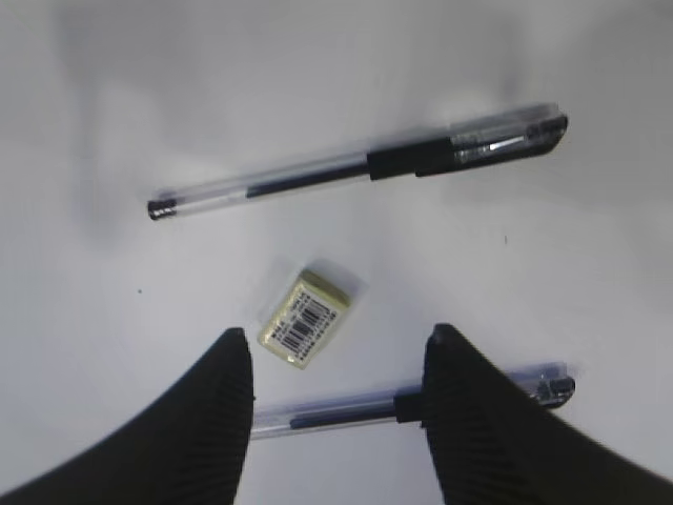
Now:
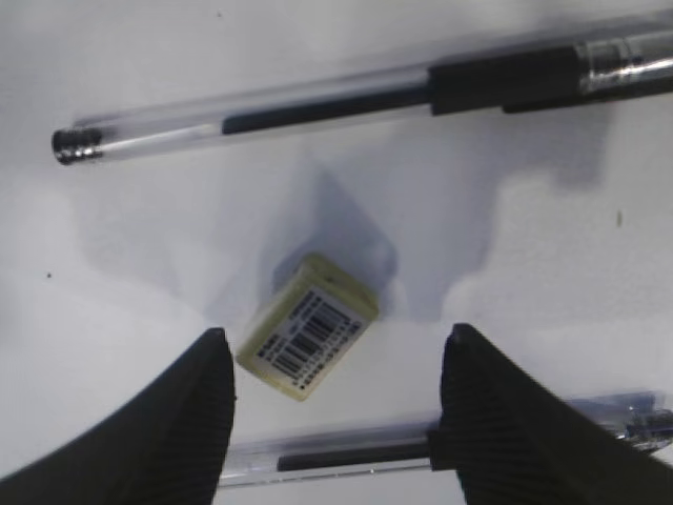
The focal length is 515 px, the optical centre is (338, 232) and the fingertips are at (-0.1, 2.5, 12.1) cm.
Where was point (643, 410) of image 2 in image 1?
[549, 376]
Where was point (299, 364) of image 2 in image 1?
[298, 342]
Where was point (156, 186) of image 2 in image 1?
[207, 231]
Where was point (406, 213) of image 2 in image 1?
[362, 239]
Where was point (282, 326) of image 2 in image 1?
[286, 316]
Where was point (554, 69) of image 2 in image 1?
[438, 151]
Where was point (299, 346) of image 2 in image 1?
[297, 329]
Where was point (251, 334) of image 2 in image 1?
[266, 322]
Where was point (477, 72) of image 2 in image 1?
[394, 154]
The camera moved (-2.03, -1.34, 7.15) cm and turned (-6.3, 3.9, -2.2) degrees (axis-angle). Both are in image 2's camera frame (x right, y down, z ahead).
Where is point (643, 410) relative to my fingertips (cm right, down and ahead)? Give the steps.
In image 1: (549, 376)
Lens distortion: small
With the camera's turn undone = (549, 376) rotated by (6.3, -3.9, 2.2) degrees = (500, 321)
Parallax in x = 500 - 643 = -143 px
Pixels from centre = 500 - 338 = 162 px
Depth = (focal length * move right - pixels from centre * move ahead) / parallax = (515 * (-2.03) - 162 * 7.15) / (-143) = (-1045.45 - 1158.3) / (-143) = -2203.75 / (-143) = 15.4 cm
Right of the camera = (x - centre x) * depth / focal length = (643 - 338) * 15.4 / 515 = 9.1 cm
Down from the camera = (y - centre y) * depth / focal length = (410 - 232) * 15.4 / 515 = 5.3 cm
Offset = (right, down, depth) - fingertips = (9.1, 5.3, 15.4) - (-0.1, 2.5, 12.1) = (9.2, 2.8, 3.3) cm
Would closing now pinch that exact spot? no
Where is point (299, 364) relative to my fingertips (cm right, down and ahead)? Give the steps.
In image 1: (298, 342)
Lens distortion: small
With the camera's turn undone = (298, 342) rotated by (6.3, -3.9, 2.2) degrees = (260, 282)
Parallax in y = 282 - 364 = -82 px
Pixels from centre = 282 - 232 = 50 px
Depth = (focal length * move down - pixels from centre * move ahead) / parallax = (515 * (-1.34) - 50 * 7.15) / (-82) = (-690.1 - 357.5) / (-82) = -1047.6 / (-82) = 12.8 cm
Right of the camera = (x - centre x) * depth / focal length = (299 - 338) * 12.8 / 515 = -1.0 cm
Down from the camera = (y - centre y) * depth / focal length = (364 - 232) * 12.8 / 515 = 3.3 cm
Offset = (right, down, depth) - fingertips = (-1.0, 3.3, 12.8) - (-0.1, 2.5, 12.1) = (-0.9, 0.8, 0.7) cm
Would closing now pinch that exact spot? yes
